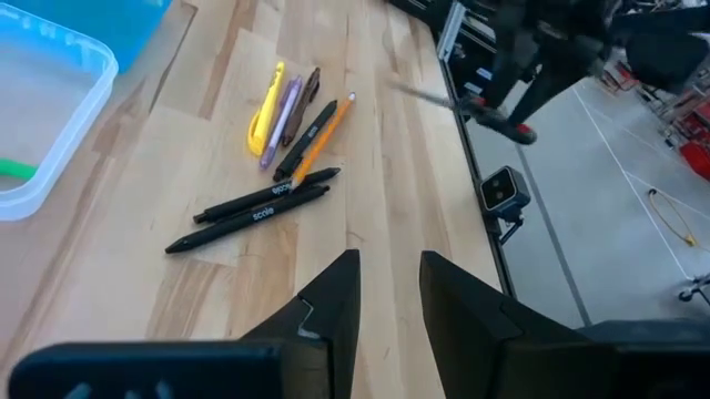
Could you tell me how far to the left or right the yellow pencil at pixel (306, 164) is from the fingers (centimeters)? Answer: left 5.8 centimeters
Is the gripper going to be short of the green marker at pixel (20, 171) even after moving 5 centimeters in the direction it points? True or false? Answer: true
How far past the fingertips, in the pointing direction, is the purple pen at pixel (294, 84) (centimeters)? Answer: 30.8 centimeters
Teleop check — nudging the hand 9 centimeters forward, would it still be short of the yellow pencil at pixel (306, 164)? True or false? Answer: true
